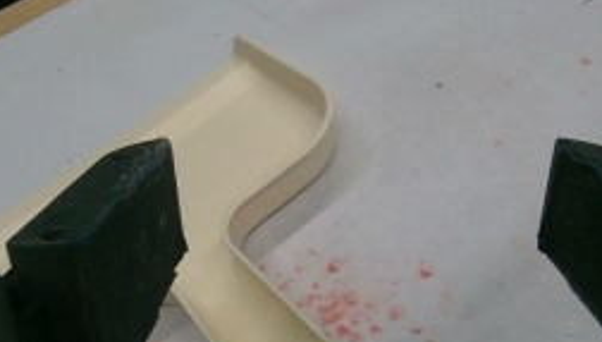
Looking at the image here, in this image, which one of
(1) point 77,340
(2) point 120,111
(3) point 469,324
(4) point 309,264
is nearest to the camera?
(1) point 77,340

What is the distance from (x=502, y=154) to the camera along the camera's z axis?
198 mm

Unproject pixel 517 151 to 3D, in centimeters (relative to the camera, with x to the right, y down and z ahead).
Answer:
(8.4, -0.7, 19.7)

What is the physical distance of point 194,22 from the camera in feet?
1.059

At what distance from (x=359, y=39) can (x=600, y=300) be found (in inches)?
8.11

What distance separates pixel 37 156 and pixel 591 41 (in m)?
0.271

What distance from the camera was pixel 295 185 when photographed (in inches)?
7.98

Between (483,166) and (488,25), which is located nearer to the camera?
(483,166)

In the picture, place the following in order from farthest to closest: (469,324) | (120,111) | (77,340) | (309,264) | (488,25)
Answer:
(120,111) > (488,25) > (309,264) > (469,324) > (77,340)

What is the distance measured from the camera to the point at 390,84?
241 millimetres

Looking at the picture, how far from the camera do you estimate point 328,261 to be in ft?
0.604

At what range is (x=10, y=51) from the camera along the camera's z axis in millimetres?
352

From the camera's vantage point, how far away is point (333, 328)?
0.167 meters

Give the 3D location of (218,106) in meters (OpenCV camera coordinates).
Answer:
(-0.040, -0.031, 0.258)

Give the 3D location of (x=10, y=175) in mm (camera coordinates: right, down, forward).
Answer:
(-143, 3, 264)

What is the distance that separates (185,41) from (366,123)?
0.137 meters

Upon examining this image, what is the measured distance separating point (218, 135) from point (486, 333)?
147 mm

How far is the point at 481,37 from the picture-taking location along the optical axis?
0.817ft

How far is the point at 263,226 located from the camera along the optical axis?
202 millimetres

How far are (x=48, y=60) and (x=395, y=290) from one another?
27.0 centimetres

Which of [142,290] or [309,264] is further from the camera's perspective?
[309,264]

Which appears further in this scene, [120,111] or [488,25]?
[120,111]

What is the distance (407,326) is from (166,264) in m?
0.090
